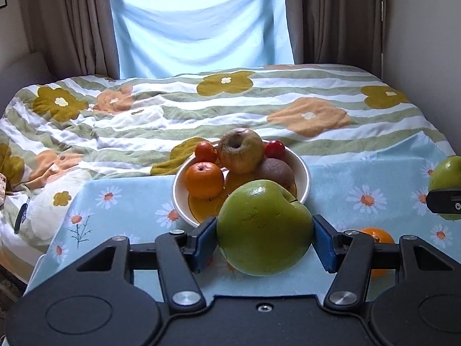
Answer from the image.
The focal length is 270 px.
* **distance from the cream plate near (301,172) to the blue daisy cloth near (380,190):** 129 millimeters
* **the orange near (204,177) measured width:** 56 millimeters
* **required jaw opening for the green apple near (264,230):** 48 millimeters
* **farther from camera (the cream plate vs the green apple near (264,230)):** The cream plate
